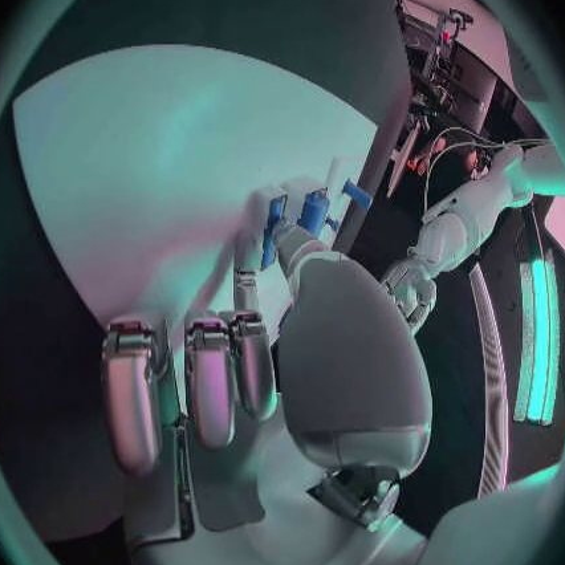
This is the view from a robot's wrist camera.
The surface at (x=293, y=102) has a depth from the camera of 9.8 cm.
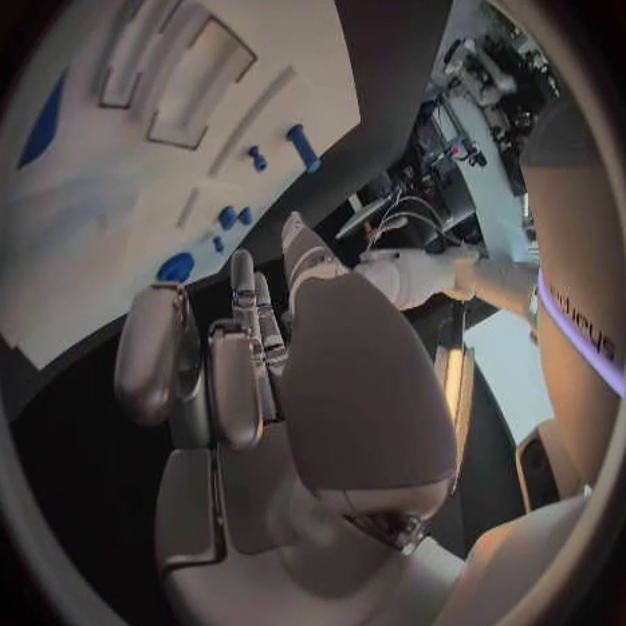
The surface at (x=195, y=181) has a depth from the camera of 13.4 cm.
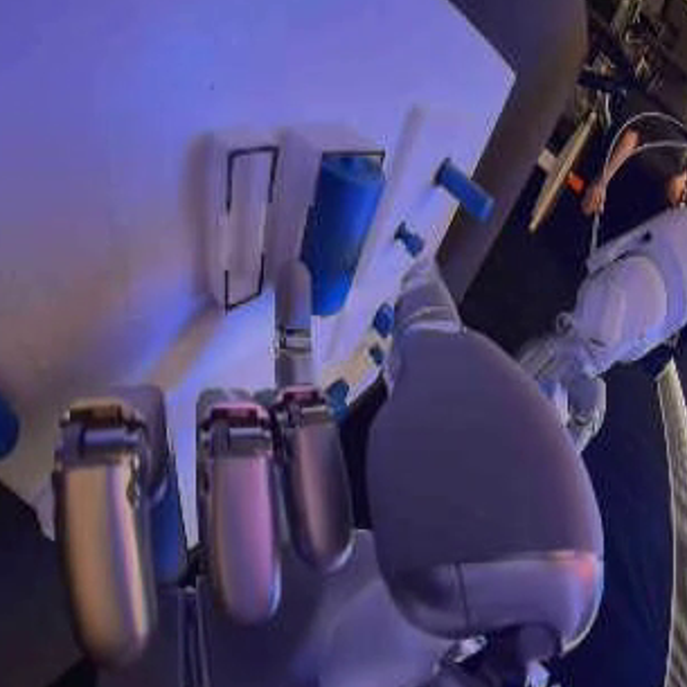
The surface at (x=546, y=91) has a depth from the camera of 30.5 cm.
